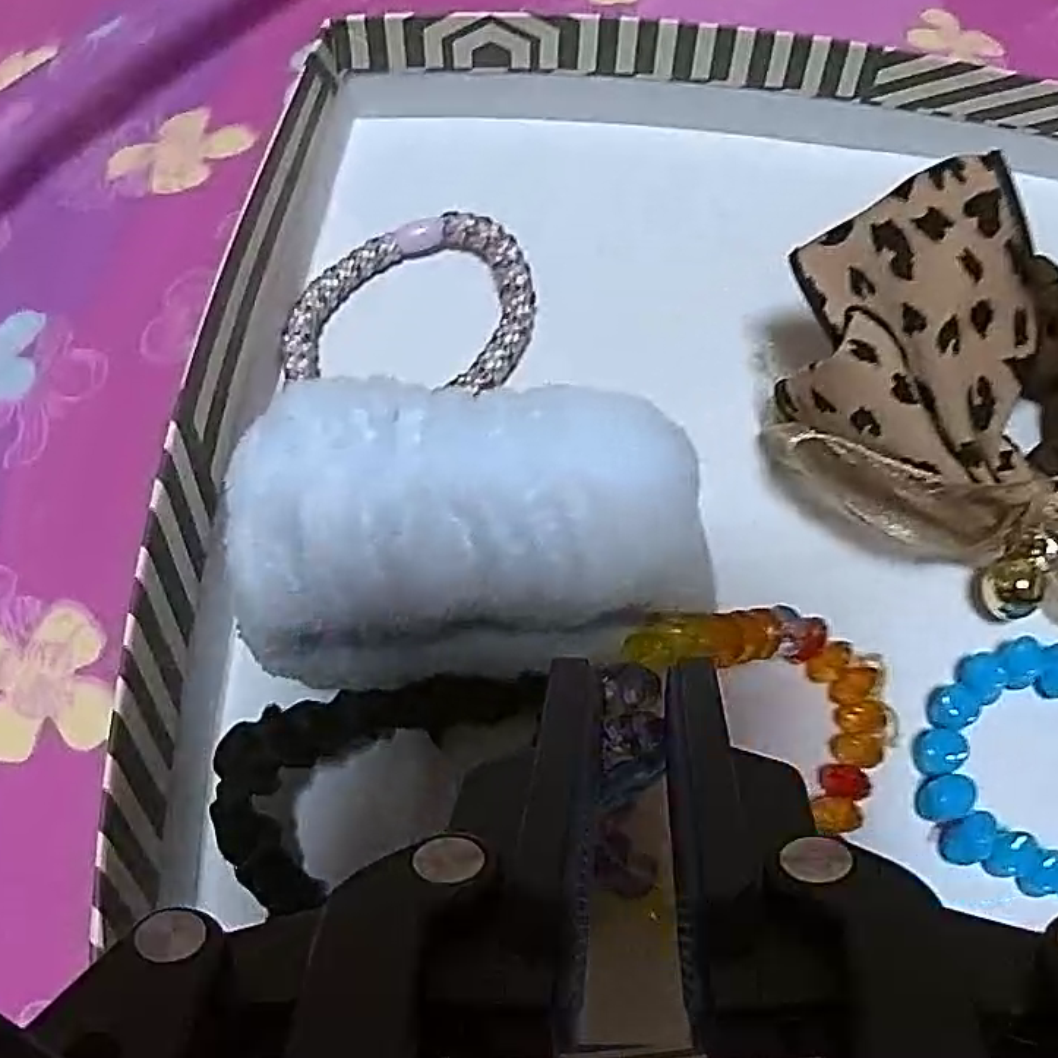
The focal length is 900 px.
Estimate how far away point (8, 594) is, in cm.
16.0
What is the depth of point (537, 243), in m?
0.217
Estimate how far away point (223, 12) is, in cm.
24.3
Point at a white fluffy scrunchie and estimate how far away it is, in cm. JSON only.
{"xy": [404, 531], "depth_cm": 13.2}
